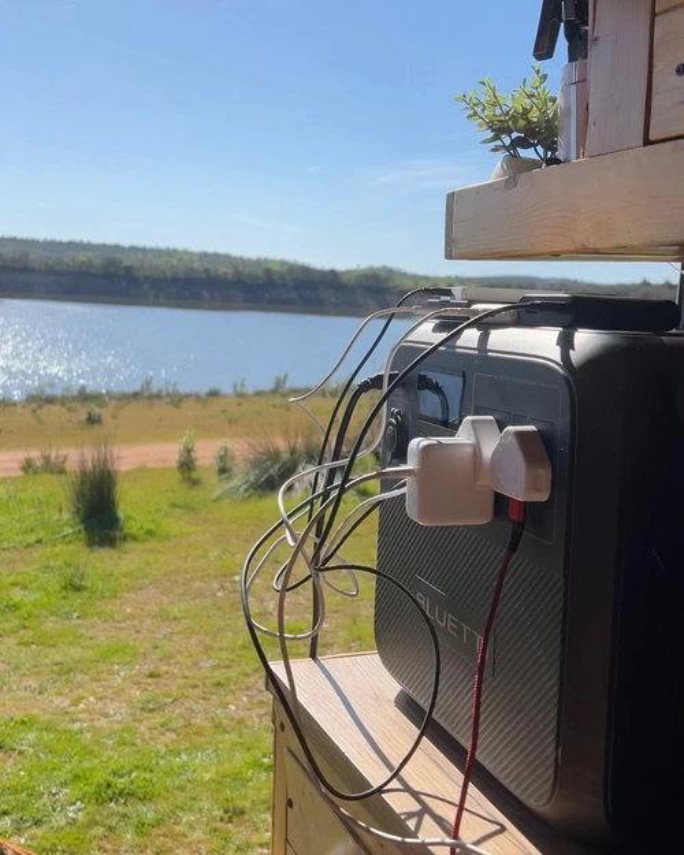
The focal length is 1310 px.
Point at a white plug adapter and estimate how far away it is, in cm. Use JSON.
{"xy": [453, 476], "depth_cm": 97.7}
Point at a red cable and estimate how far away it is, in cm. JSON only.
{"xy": [482, 664], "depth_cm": 97.9}
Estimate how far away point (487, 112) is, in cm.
129.8
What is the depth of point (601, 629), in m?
0.909
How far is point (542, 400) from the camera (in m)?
0.938
